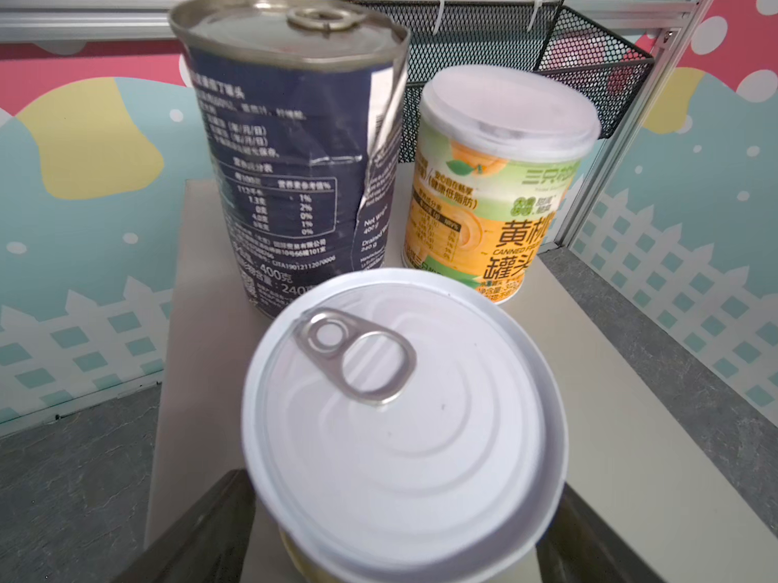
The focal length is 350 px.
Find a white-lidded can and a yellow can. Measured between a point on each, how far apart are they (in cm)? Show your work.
White-lidded can: at (406, 445), depth ≈ 7.6 cm
Yellow can: at (509, 129), depth ≈ 12.8 cm
Gap in the image plane ≈ 9.7 cm
Depth gap = 12.8 − 7.6 = 5.2 cm
Straight-line distance = √(gap in the image plane² + depth gap²) = √(9.7² + 5.2²) = 11.0 cm
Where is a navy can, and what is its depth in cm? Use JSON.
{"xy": [296, 67], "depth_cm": 9.3}
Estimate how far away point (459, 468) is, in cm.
7.4
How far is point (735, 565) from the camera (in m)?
0.120
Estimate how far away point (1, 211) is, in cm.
33.5
